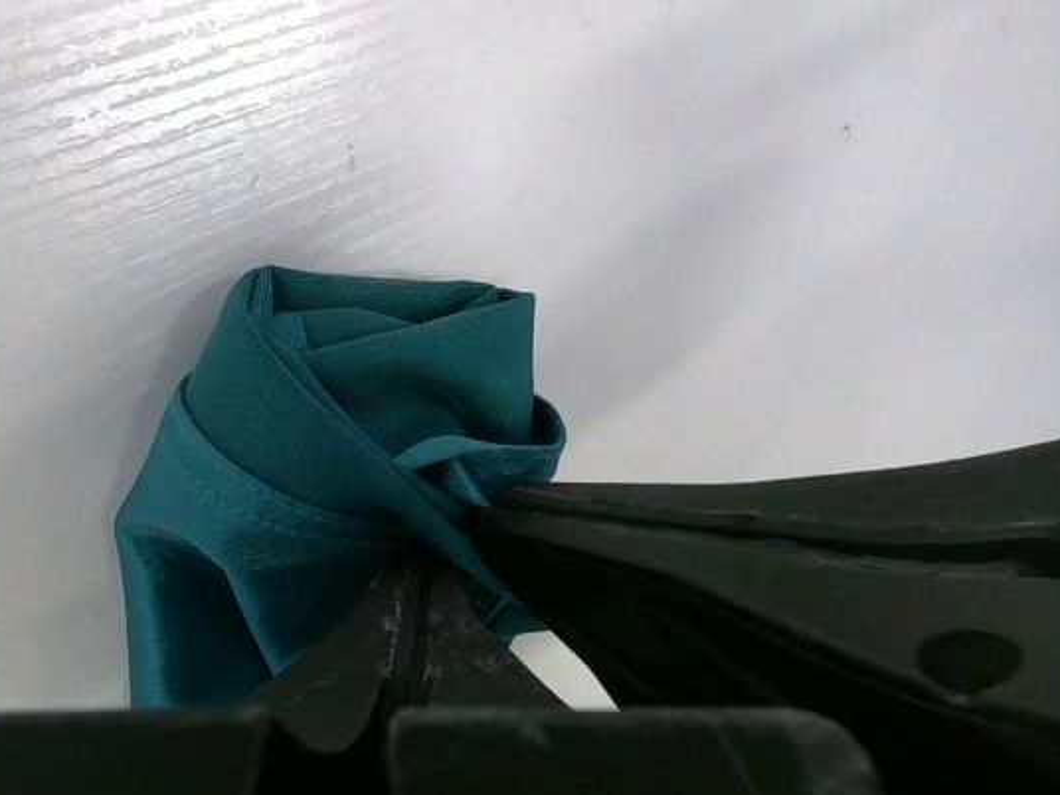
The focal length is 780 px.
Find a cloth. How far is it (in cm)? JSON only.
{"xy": [398, 414], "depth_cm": 14.7}
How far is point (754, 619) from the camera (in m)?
0.09
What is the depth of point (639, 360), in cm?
21.3
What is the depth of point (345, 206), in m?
0.16
